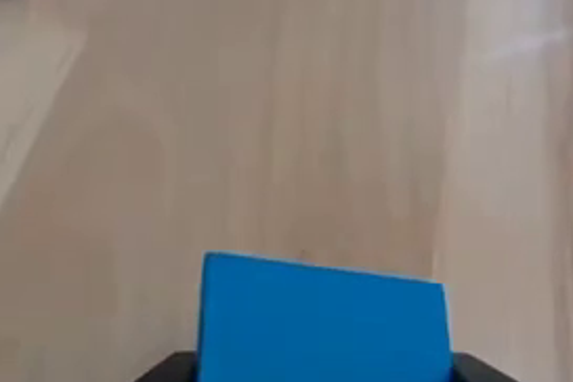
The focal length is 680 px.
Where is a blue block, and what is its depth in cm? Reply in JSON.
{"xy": [324, 366], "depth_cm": 9.7}
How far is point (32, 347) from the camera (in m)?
0.133
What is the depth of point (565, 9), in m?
0.170
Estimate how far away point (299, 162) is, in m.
0.151
